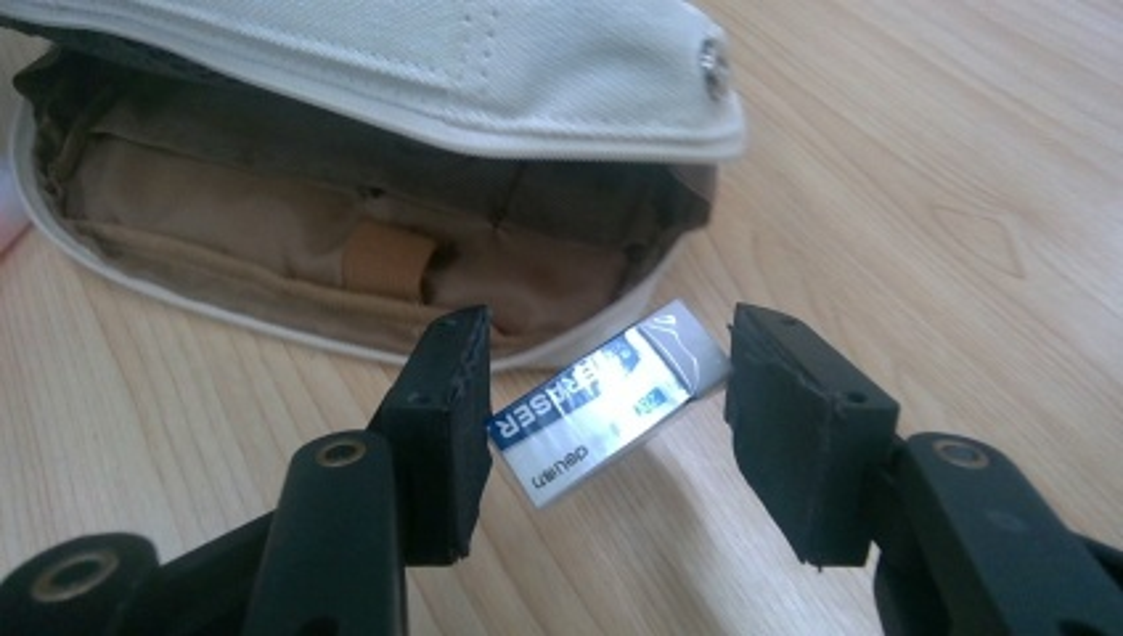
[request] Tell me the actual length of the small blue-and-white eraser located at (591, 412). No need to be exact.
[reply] Approx. 4cm
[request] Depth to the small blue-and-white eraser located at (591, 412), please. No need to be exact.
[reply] Approx. 9cm
